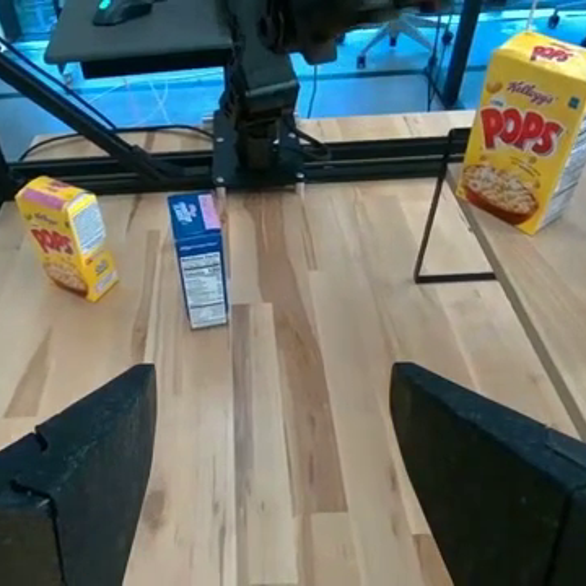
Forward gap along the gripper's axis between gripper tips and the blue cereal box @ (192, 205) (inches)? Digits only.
15.8
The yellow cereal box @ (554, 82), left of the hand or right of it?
right
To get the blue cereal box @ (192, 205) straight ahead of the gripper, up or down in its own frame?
down
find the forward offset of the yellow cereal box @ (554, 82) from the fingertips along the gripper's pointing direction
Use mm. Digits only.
265
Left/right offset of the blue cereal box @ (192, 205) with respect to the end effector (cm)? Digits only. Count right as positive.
-4.6
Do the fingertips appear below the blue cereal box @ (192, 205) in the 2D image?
yes
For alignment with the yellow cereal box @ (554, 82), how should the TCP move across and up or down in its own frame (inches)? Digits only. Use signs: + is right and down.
[7.7, -2.5]
